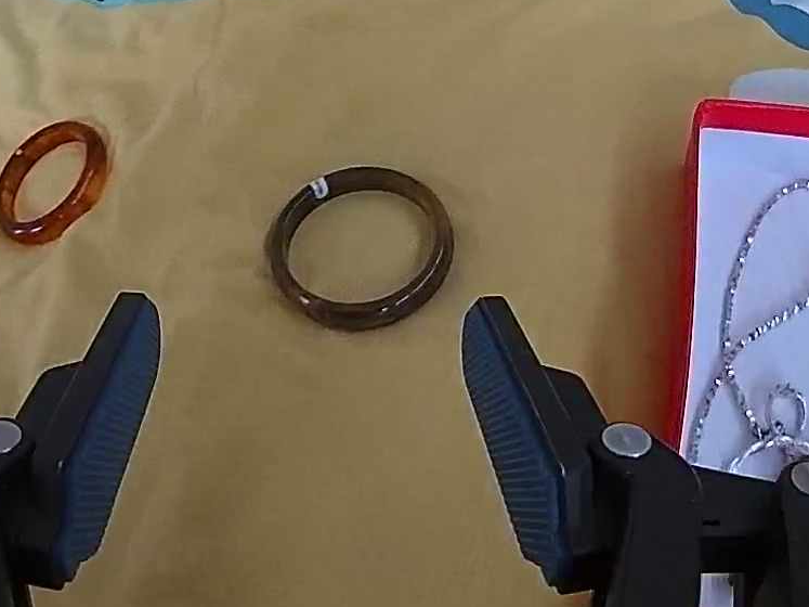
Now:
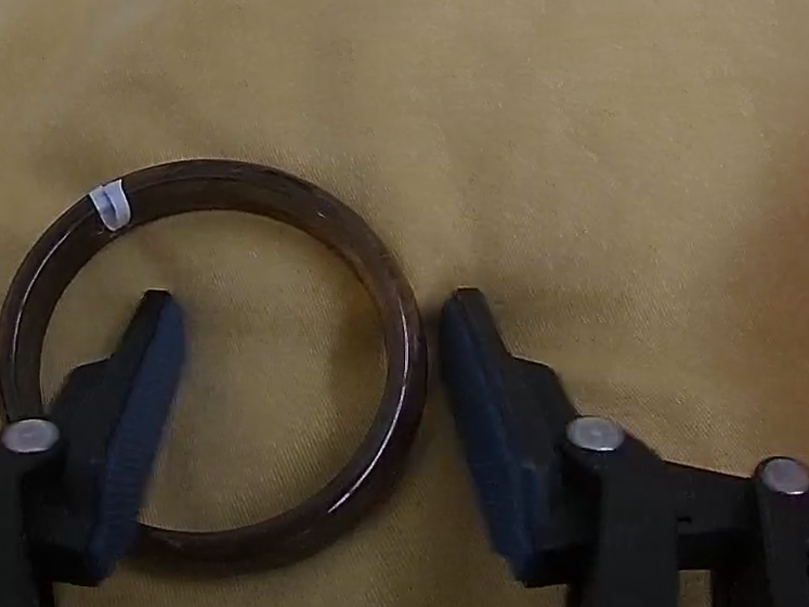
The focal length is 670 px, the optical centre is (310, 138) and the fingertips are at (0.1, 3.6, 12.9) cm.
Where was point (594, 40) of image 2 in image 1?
[541, 110]
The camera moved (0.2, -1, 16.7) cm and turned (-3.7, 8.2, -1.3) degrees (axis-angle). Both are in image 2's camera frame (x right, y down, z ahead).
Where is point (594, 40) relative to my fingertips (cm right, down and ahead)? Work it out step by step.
In image 1: (541, 110)
Lens distortion: significant, but it mostly cancels in the depth
Without the rotation = (541, 110) rotated by (3.7, -8.2, 1.3) degrees = (440, 72)
Parallax in x = 440 - 594 = -154 px
Pixels from centre = 440 - 310 = 130 px
Depth = (focal length * move right - pixels from centre * move ahead) / parallax = (670 * 0.2 - 130 * 16.7) / (-154) = (134 - 2171) / (-154) = -2037 / (-154) = 13.2 cm
Right of the camera: about 6.0 cm
Down from the camera: about -2.1 cm
Offset = (right, down, depth) - fingertips = (6.0, -2.1, 13.2) - (0.1, 3.6, 12.9) = (5.9, -5.7, 0.3) cm
Would the fingertips close on that exact spot? no
